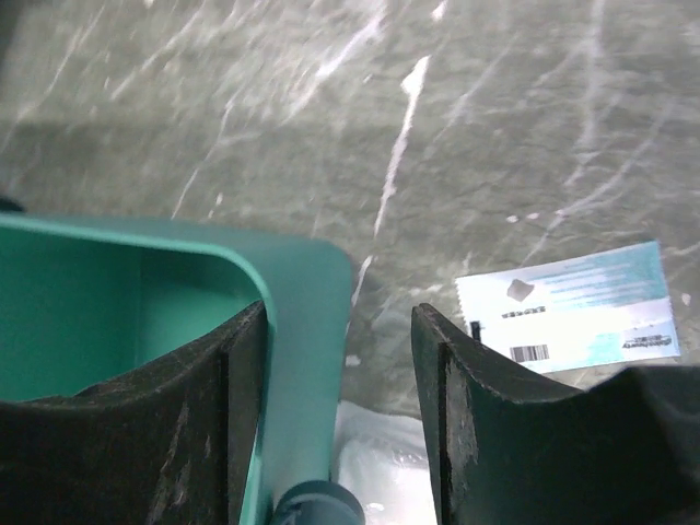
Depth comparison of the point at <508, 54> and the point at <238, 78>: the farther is the point at <238, 78>.
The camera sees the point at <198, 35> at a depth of 26 cm.
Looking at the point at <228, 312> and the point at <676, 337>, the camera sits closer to the point at <676, 337>.
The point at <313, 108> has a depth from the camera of 25 cm.
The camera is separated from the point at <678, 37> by 20 cm.
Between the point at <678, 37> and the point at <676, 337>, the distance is 15 cm.
